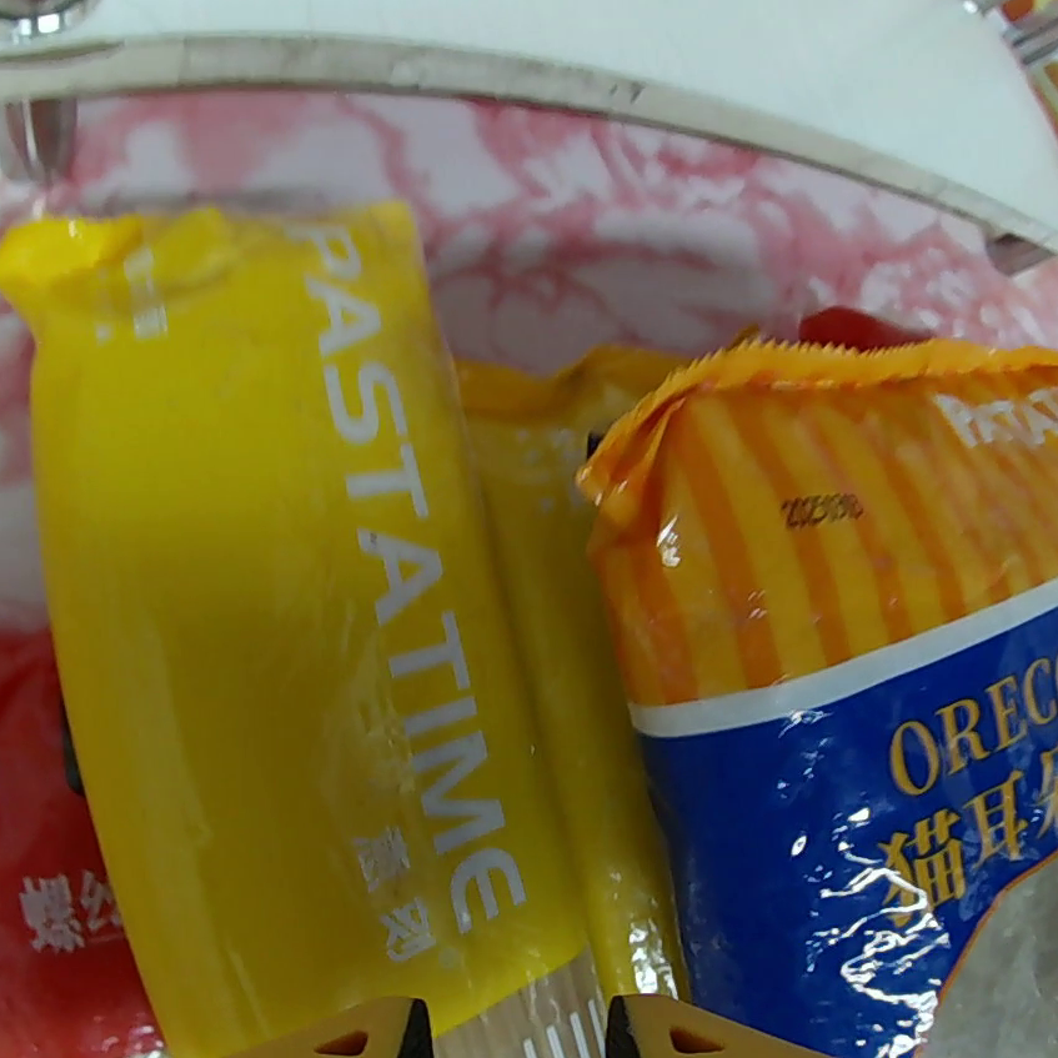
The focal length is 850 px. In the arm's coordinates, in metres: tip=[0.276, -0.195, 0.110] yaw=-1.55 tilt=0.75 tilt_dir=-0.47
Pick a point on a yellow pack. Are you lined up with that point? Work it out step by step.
Yellow pack: pixel (236, 670)
Spot straight below the gripper: (372, 939)
Error right in the image ≈ -0.021 m
Error up in the image ≈ 0.041 m
Image right, in the arm's axes = (cos(yaw), sin(yaw)) = (cos(-1.55), sin(-1.55)) = (0.021, -1.000)
Image up, in the arm's axes = (-sin(yaw), cos(yaw)) = (1.000, 0.021)
Move = error right × image right + error up × image up = -0.021 × (0.021, -1.000) + 0.041 × (1.000, 0.021) = (0.041, 0.022) m
Goal = tip + move = (0.276, -0.195) + (0.041, 0.022) = (0.317, -0.173) m
Length of the move = √(0.041² + 0.022²) = 0.047 m
Lined up (within 0.02 m)? 0.047 ≥ 0.02, so no
